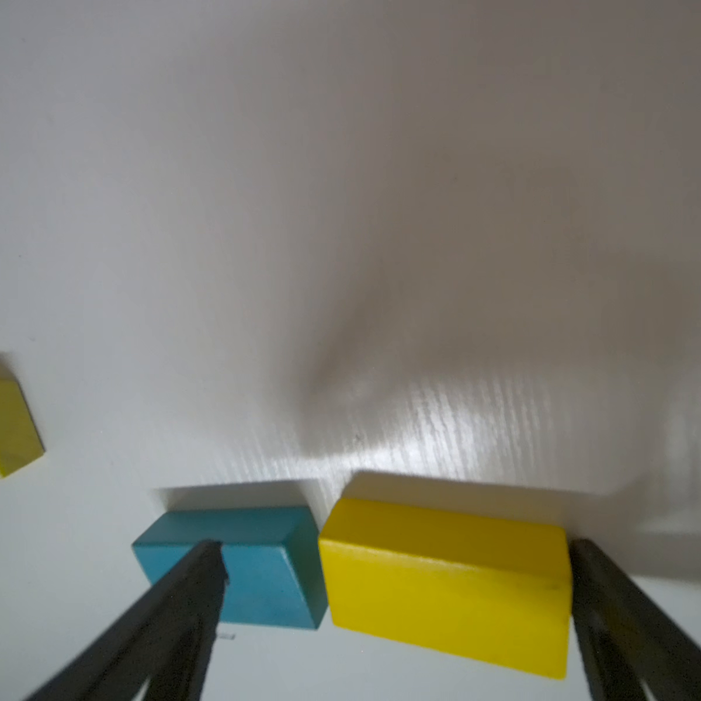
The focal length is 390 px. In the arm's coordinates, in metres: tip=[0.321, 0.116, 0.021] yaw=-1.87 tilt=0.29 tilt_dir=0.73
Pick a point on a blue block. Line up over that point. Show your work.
Blue block: pixel (272, 558)
Where the gripper would land: (388, 570)
Error right in the picture ≈ -0.032 m
Error up in the picture ≈ -0.007 m (measured parallel to the ground, though from here the point appears above the landing spot)
Picture right, in the arm's axes = (cos(yaw), sin(yaw)) = (cos(-1.87), sin(-1.87)) = (-0.295, -0.956)
Picture up, in the arm's axes = (-sin(yaw), cos(yaw)) = (0.956, -0.295)
Move = error right × picture right + error up × picture up = -0.032 × (-0.295, -0.956) + (-0.007) × (0.956, -0.295) = (0.003, 0.033) m
Goal = tip + move = (0.321, 0.116) + (0.003, 0.033) = (0.324, 0.149) m
Length of the move = √(0.003² + 0.033²) = 0.033 m
Lined up already (within 0.02 m)? 0.033 ≥ 0.02, so no
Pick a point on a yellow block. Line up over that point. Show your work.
Yellow block: pixel (451, 582)
Where the gripper would land: (388, 570)
Error right in the picture ≈ 0.015 m
Error up in the picture ≈ 0.002 m
Picture right, in the arm's axes = (cos(yaw), sin(yaw)) = (cos(-1.87), sin(-1.87)) = (-0.295, -0.956)
Picture up, in the arm's axes = (-sin(yaw), cos(yaw)) = (0.956, -0.295)
Move = error right × picture right + error up × picture up = 0.015 × (-0.295, -0.956) + 0.002 × (0.956, -0.295) = (-0.003, -0.015) m
Goal = tip + move = (0.321, 0.116) + (-0.003, -0.015) = (0.318, 0.101) m
Length of the move = √((-0.003)² + (-0.015)²) = 0.015 m
Lined up already (within 0.02 m)? 0.015 < 0.02, so yes
